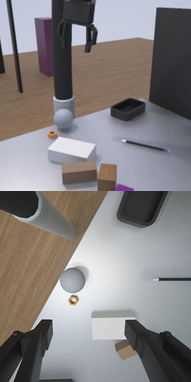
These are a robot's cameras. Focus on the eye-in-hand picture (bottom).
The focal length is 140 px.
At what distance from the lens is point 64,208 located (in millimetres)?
968

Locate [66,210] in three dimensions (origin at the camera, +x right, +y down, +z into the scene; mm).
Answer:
(-207, -526, 973)

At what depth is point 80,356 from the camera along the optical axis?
463 millimetres

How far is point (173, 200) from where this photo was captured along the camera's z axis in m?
0.354

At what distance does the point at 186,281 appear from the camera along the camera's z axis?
40.1 cm

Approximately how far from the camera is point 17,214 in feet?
0.981

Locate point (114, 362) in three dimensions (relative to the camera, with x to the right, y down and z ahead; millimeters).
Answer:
(59, 242, 466)

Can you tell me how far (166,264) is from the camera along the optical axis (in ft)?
1.279

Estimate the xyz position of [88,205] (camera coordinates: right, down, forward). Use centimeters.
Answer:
(-5.2, -54.8, 96.8)

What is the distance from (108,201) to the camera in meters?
0.351

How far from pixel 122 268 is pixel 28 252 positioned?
35.58 inches

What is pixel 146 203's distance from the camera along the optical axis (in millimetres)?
351

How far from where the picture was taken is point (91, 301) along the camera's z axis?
1.361 feet
